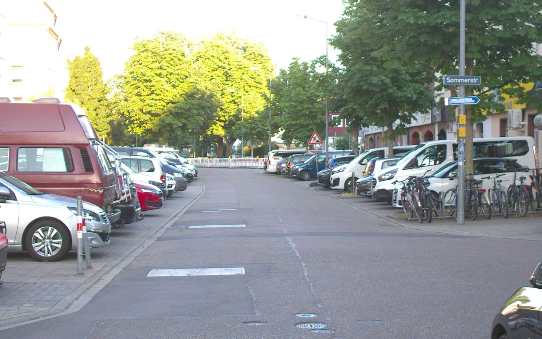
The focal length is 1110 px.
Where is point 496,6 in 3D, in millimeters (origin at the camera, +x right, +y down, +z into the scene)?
(5498, -3949, 27162)

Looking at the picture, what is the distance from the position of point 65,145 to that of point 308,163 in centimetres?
5155

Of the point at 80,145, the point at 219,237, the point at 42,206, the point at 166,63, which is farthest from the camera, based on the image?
the point at 166,63

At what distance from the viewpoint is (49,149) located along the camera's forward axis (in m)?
18.9

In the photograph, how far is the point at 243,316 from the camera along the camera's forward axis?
10631 millimetres

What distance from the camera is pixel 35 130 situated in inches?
751

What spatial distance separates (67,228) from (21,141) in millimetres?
3212

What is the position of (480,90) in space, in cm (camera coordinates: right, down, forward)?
(524, -196, 2788)

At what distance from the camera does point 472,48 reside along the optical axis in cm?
2448

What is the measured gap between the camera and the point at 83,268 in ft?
50.5

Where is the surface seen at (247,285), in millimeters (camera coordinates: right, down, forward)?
(-277, 1368, 13236)

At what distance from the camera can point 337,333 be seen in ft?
31.4

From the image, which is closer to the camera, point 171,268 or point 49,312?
point 49,312

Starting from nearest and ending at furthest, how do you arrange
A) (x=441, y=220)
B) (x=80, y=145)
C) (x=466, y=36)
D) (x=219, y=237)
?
(x=80, y=145) < (x=219, y=237) < (x=441, y=220) < (x=466, y=36)

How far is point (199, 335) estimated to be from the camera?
31.1ft

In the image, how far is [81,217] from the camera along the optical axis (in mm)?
16485

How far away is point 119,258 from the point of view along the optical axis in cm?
1701

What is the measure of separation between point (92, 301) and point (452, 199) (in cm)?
1601

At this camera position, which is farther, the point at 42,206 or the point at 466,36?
the point at 466,36

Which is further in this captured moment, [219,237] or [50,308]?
[219,237]

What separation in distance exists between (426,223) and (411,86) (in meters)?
17.6

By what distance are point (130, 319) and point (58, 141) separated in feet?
29.7

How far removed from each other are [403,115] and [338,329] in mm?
33213
